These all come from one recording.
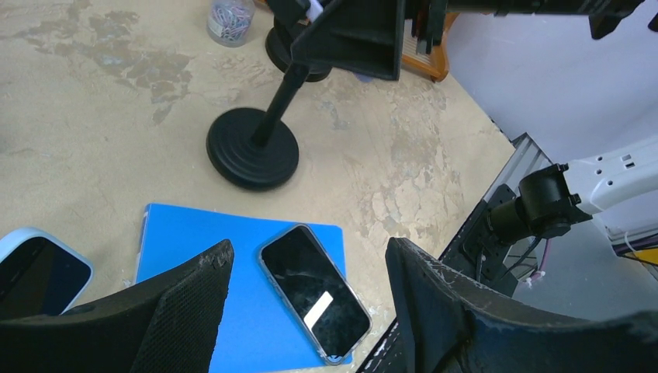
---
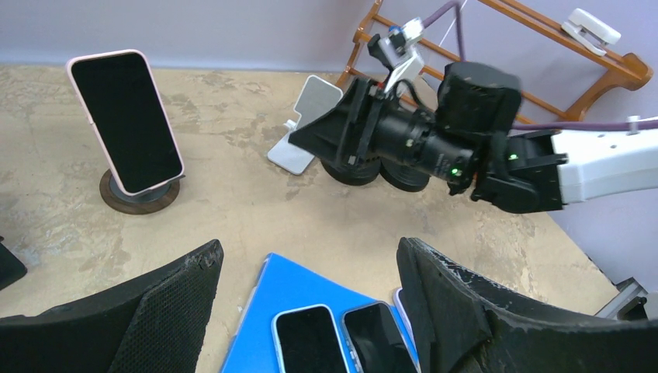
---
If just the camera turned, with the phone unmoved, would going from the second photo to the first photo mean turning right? no
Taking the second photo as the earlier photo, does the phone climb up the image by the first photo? no
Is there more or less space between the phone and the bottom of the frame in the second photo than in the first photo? more
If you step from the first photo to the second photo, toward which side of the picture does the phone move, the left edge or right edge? left edge
